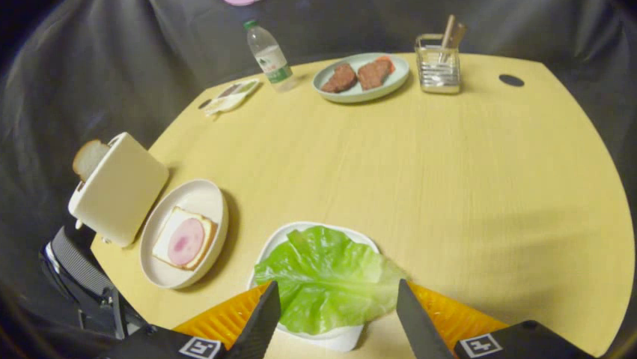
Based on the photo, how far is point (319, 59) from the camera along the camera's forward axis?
74.4 cm

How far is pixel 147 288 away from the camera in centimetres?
32.1

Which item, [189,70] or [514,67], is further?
[189,70]

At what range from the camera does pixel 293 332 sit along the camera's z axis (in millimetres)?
208

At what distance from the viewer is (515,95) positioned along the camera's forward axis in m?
0.338

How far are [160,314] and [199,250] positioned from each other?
0.538ft

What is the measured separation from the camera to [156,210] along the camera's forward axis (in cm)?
39.6

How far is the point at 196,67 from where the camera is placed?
883mm

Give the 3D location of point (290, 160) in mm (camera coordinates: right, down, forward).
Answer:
(-45, -36, 393)

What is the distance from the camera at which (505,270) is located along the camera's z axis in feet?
0.594

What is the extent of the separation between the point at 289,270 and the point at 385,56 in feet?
1.784

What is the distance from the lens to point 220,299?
26.9 centimetres

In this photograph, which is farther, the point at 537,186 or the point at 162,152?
the point at 162,152

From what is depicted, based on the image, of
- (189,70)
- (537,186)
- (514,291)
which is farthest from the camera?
(189,70)

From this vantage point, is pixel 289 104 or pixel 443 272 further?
pixel 289 104

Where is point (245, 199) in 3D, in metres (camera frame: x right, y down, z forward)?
(-0.115, 0.035, 0.371)

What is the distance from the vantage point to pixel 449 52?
32.3 centimetres

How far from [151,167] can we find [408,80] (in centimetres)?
59.5

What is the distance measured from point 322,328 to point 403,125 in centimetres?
34.1

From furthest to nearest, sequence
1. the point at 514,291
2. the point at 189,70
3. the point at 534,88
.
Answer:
the point at 189,70 → the point at 534,88 → the point at 514,291

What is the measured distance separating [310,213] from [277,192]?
0.074 m

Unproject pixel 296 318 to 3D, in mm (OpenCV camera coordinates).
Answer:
(-27, 161, 213)

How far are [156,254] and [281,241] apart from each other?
24.2 centimetres
